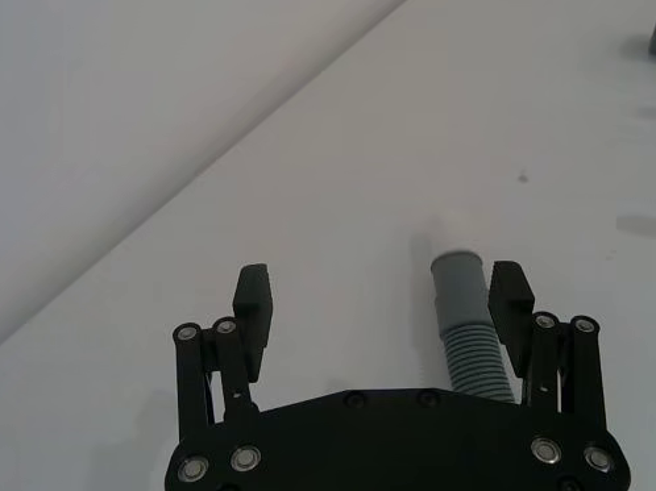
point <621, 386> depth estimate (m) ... 0.21
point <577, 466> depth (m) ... 0.09
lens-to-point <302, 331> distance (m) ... 0.24
